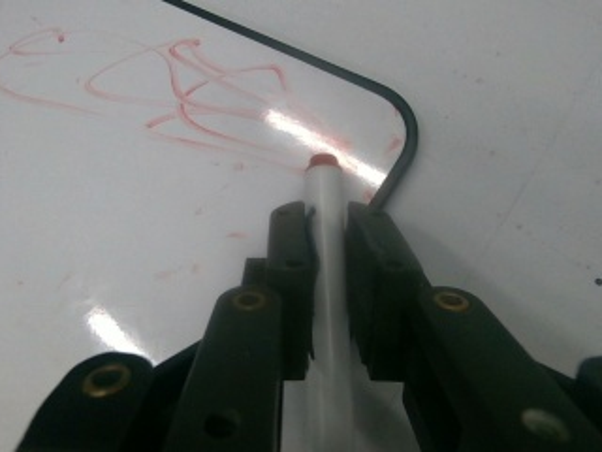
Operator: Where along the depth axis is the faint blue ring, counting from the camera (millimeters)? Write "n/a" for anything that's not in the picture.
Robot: n/a
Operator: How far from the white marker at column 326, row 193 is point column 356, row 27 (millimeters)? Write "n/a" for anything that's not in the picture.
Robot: 76 mm
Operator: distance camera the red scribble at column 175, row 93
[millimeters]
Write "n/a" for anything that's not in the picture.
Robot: 142 mm
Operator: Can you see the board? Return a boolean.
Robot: true
